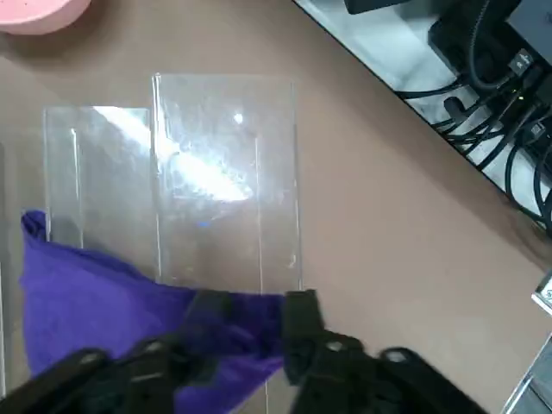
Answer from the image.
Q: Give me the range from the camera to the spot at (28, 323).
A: Approximately 22.8 centimeters.
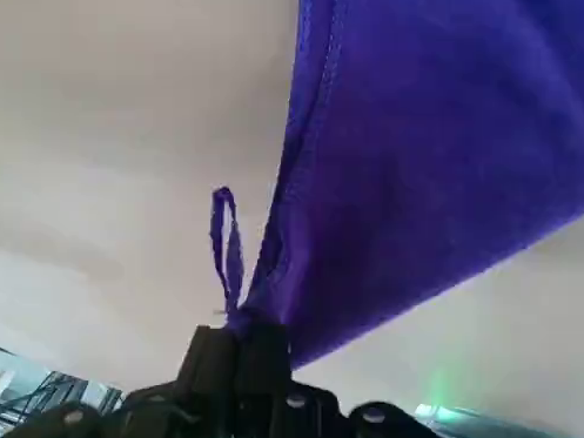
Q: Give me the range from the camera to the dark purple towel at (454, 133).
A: Approximately 21.2 centimeters.
